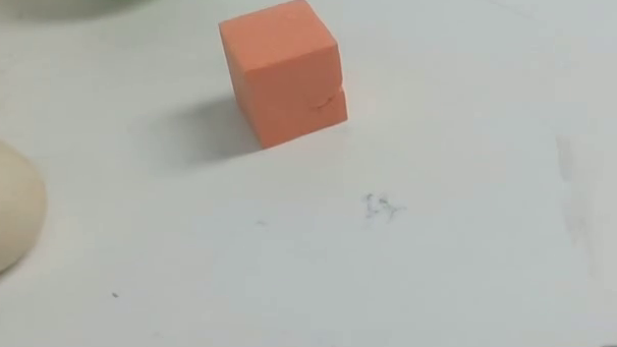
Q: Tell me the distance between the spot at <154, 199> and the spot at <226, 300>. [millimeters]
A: Approx. 57 millimeters
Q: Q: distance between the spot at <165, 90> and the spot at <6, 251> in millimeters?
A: Approx. 103 millimeters
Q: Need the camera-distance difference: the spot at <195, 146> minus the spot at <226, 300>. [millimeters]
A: Approx. 57 millimeters
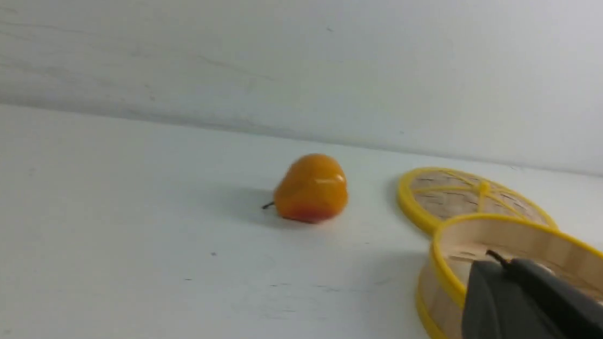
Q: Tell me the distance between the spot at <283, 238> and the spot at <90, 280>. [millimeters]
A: Approx. 198 millimeters
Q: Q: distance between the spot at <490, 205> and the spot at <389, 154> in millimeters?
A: Approx. 226 millimeters
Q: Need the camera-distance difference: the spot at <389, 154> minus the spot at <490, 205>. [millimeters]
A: Approx. 190 millimeters
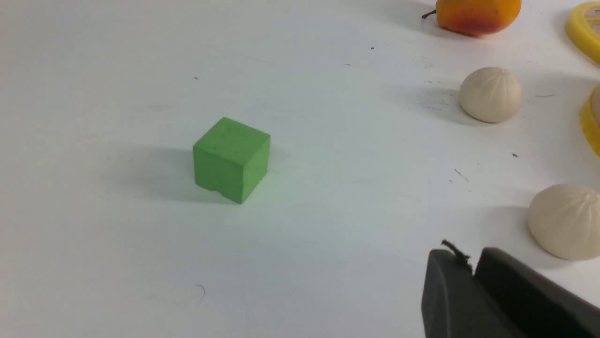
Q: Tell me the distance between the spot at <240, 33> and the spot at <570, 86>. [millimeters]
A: Approx. 341 millimeters
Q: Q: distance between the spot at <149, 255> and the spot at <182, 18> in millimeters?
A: Approx. 281 millimeters
